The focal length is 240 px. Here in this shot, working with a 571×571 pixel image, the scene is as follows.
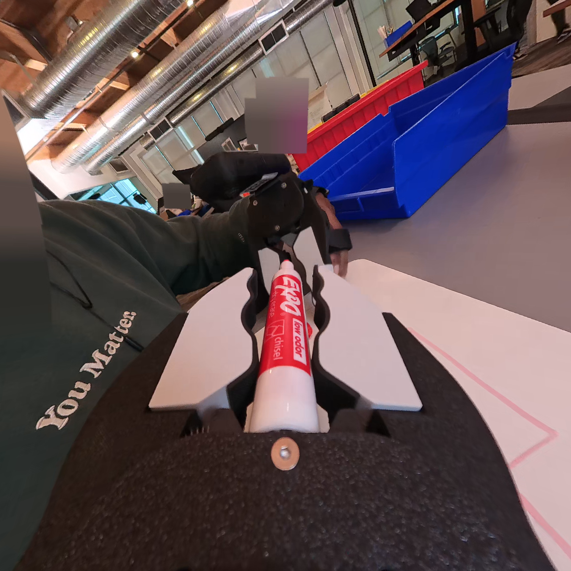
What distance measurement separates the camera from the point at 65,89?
2879mm

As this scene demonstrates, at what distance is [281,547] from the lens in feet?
0.126

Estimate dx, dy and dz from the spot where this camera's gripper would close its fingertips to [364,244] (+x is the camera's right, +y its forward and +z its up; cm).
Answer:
(11.2, 19.5, 5.0)

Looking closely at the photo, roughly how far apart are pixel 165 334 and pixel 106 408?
0.027m

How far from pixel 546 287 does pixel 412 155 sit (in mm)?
205

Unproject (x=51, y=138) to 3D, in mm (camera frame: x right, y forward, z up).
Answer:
(-3751, 3832, 2352)

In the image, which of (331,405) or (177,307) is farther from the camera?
(177,307)

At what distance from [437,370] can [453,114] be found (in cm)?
38.5

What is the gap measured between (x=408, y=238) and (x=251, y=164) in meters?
0.208

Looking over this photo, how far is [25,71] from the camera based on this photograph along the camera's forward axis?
2.806 meters

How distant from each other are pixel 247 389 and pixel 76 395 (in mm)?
218

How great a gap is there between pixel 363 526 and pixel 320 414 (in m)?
0.148

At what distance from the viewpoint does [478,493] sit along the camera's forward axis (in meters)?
0.047

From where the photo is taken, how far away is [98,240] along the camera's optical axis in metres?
0.319

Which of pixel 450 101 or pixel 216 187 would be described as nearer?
pixel 216 187

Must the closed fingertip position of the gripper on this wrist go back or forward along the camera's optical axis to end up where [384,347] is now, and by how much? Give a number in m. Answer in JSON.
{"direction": "back", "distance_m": 0.066}

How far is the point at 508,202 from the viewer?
0.828 feet

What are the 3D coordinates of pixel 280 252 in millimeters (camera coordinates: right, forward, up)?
(-5, 264, 37)

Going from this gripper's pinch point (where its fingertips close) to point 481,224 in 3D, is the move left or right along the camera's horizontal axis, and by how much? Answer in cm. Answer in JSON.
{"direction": "right", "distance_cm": 20.2}

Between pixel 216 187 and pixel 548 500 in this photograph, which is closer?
pixel 548 500

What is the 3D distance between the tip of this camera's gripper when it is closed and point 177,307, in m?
0.294

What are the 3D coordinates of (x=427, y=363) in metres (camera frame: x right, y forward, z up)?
(0.043, 0.073, -0.024)

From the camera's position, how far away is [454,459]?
52mm

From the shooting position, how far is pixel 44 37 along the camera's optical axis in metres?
2.908

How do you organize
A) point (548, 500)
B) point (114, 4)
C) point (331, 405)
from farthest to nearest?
point (114, 4) → point (548, 500) → point (331, 405)

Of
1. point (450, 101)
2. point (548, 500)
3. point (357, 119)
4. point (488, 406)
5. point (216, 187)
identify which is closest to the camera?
point (548, 500)

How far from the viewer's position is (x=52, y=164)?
4.367m
